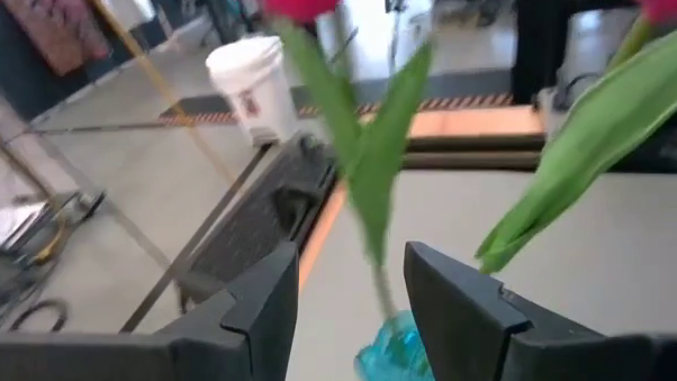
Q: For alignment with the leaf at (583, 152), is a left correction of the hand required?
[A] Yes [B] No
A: B
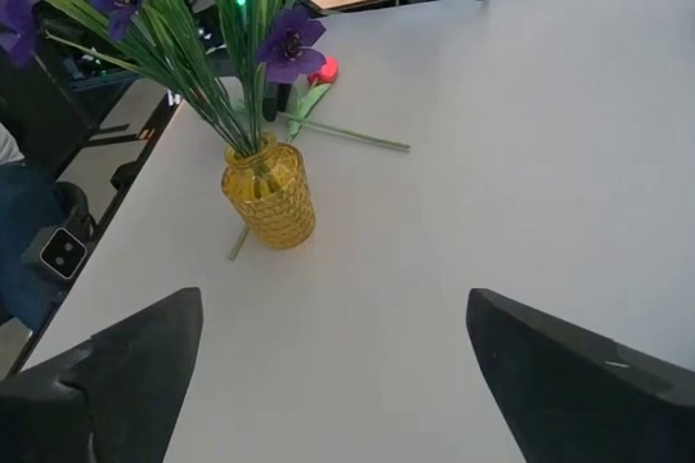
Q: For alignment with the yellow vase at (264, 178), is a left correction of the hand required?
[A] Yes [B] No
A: A
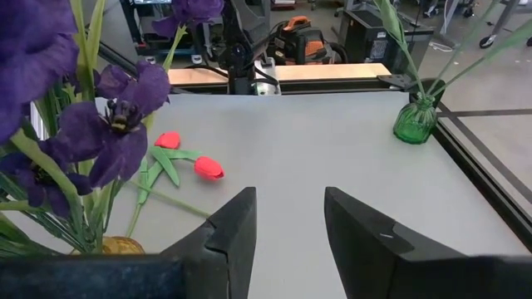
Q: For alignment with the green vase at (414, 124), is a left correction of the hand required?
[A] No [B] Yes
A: A
